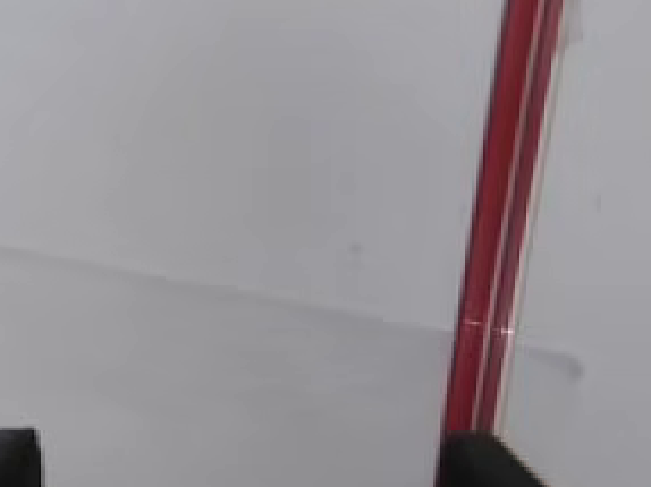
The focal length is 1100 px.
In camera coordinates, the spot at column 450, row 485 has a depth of 11.1 cm.
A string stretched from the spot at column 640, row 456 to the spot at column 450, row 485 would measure 13.9 cm.
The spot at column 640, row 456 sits 23.8 cm from the camera.
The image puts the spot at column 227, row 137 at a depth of 21.5 cm.
